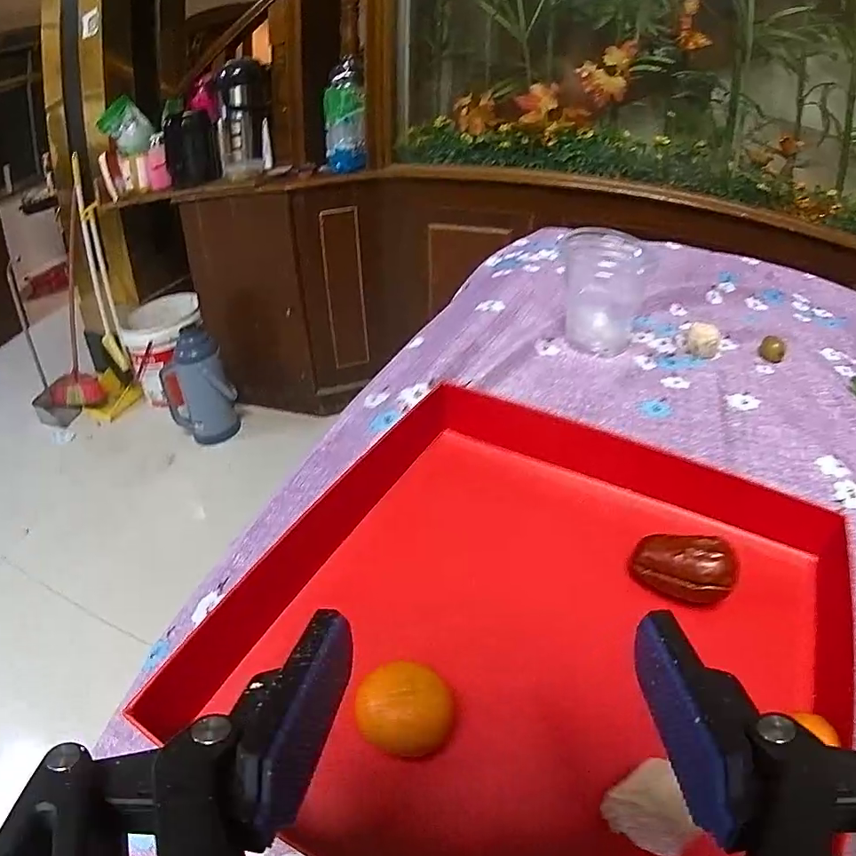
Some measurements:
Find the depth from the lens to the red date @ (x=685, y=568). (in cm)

~22.5 centimetres

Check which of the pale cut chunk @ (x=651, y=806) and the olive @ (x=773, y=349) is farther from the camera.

The olive

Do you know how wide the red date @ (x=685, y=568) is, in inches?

~1.2 inches

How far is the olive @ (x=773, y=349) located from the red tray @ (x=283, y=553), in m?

~0.428 metres

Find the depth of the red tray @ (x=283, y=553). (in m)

~0.205 metres

